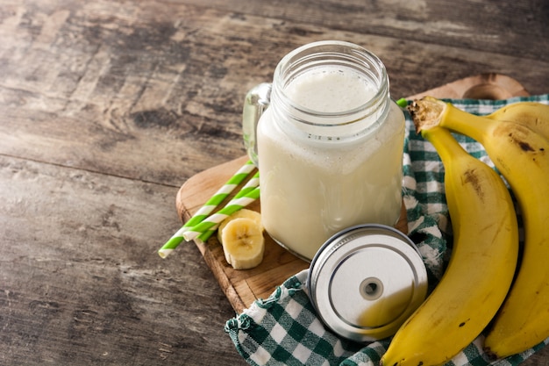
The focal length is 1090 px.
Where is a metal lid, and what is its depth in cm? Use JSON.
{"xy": [367, 282], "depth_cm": 62.4}
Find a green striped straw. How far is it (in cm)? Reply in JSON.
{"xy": [207, 208], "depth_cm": 69.4}
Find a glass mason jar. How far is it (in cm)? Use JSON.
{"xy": [325, 145], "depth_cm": 60.1}
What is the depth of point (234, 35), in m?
0.85
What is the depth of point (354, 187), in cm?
61.8
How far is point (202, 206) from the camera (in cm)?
70.5
